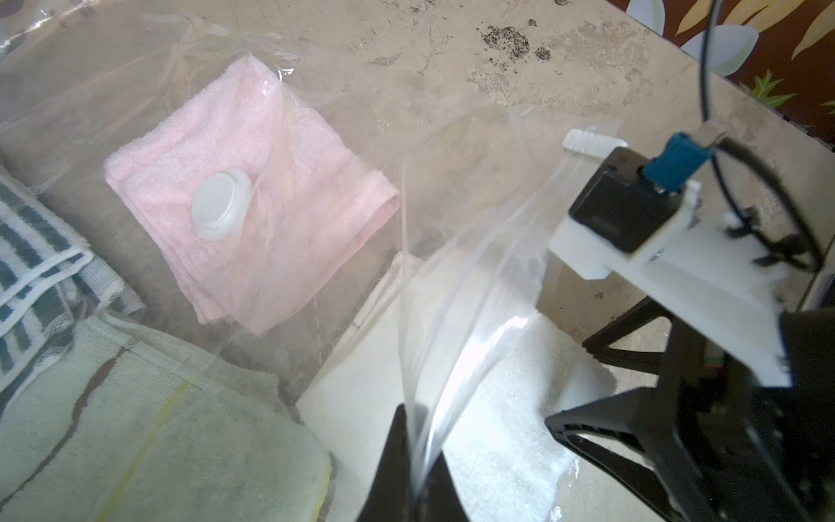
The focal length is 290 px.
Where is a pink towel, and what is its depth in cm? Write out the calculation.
Position in the image: (352, 198)
Edge pixels: (184, 104), (321, 286)
Apparent size = sqrt((321 - 184)**2 + (286 - 104)**2) = 228 px
Actual size ~ 18.6 cm
Depth = focal length * actual size / apparent size = 290 * 18.6 / 228 = 23.7 cm
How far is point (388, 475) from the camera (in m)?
0.066
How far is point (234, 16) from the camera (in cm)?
33.7
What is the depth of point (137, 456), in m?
0.191
